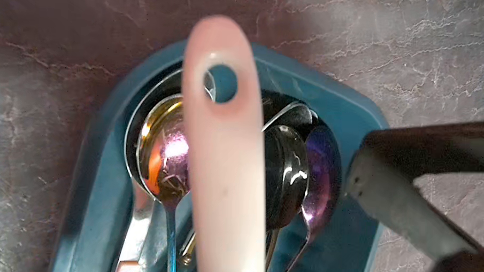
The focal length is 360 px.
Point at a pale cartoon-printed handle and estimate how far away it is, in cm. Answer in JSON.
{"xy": [223, 127], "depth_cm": 6.4}
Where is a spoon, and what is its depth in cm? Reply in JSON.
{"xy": [322, 147], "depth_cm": 19.9}
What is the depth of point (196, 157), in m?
0.065
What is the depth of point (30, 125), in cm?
15.7
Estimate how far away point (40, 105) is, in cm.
15.7
